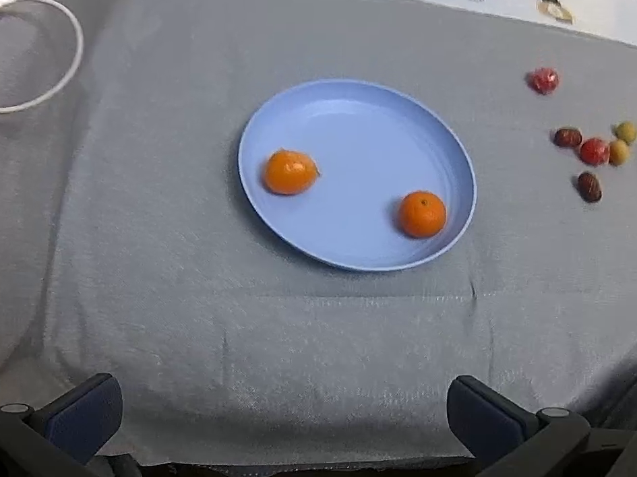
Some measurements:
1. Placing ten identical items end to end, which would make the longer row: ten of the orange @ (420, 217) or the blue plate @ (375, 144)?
the blue plate
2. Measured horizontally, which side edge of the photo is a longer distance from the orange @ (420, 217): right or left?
left
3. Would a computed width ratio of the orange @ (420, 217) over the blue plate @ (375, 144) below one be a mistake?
no
